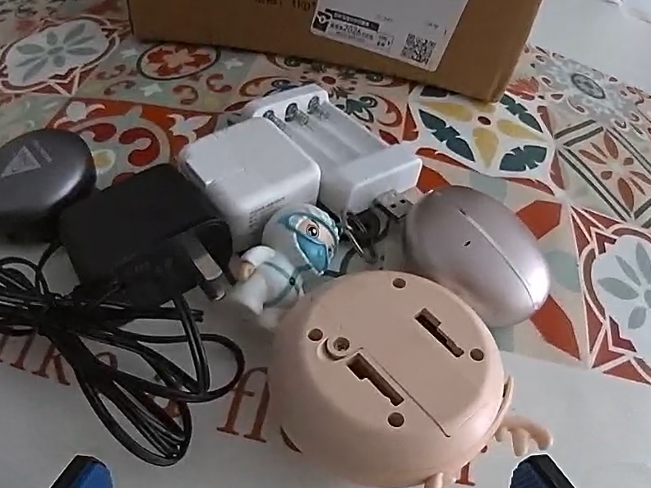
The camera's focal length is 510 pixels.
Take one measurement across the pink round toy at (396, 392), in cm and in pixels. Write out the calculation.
Real span ≈ 6.7 cm
Endpoints: (307, 296), (464, 465)
Span in pixels = sqrt((464 - 307)^2 + (465 - 296)^2) = 231 px
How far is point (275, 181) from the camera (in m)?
0.181
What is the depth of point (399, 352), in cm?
14.1
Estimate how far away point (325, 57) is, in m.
0.265
